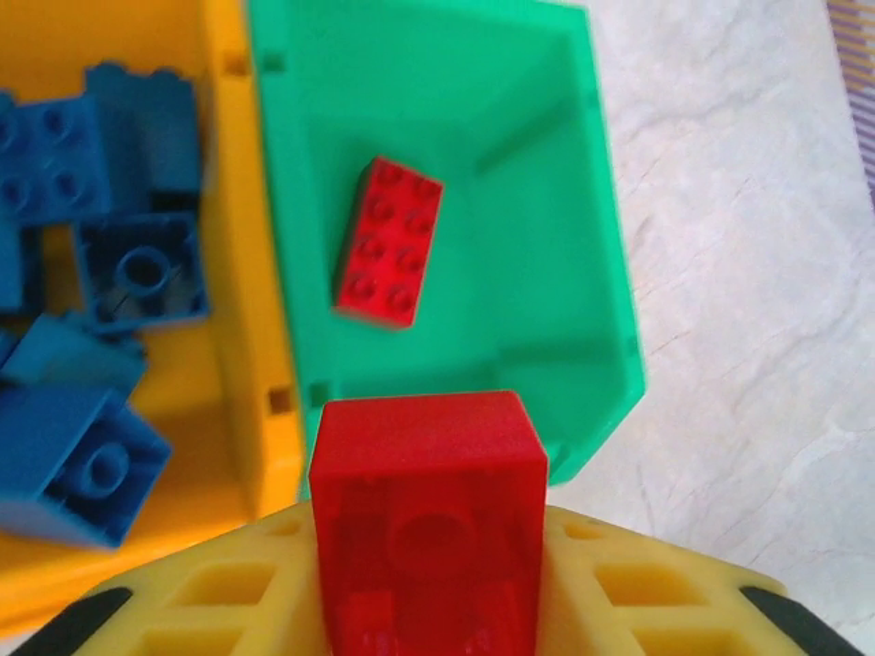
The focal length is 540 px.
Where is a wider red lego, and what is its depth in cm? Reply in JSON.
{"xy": [429, 484], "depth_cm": 6.9}
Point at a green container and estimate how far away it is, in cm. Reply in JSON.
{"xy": [475, 92], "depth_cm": 22.2}
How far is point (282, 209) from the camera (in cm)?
13.9
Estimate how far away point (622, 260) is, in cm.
19.0
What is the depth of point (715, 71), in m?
0.343
